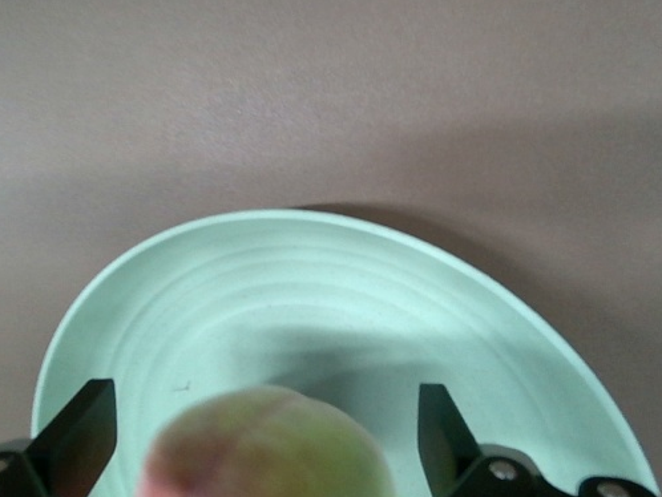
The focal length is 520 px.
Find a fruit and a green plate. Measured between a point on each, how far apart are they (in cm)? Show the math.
Fruit: at (263, 453), depth ≈ 13.7 cm
Green plate: at (343, 310), depth ≈ 18.8 cm
Gap across the image ≈ 3.8 cm
Depth gap = 18.8 − 13.7 = 5.1 cm
Straight-line distance = √(gap across the image² + depth gap²) = √(3.8² + 5.1²) = 6.4 cm
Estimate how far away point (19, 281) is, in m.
0.239
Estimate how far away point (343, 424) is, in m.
0.158
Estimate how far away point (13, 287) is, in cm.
24.1
